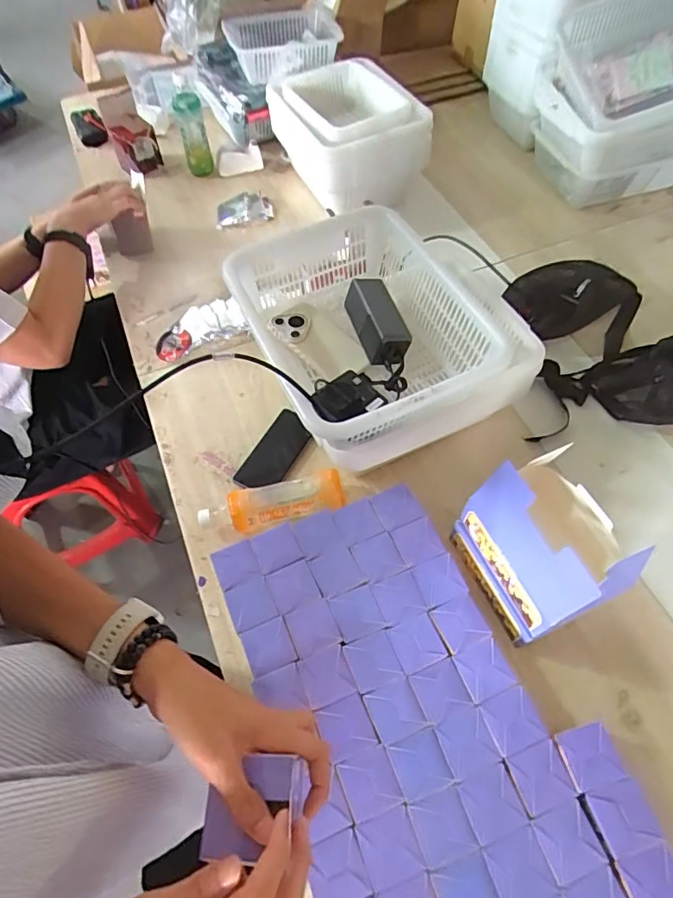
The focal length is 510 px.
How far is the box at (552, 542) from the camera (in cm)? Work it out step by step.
Edge pixels: (502, 463), (591, 609)
True size ≈ 22.0 cm
Apparent size = √((591 − 502)² + (609 − 463)²) = 171 px
Distance = focal length × true size / apparent size = 510 × 22.0 / 171 = 65.6 cm
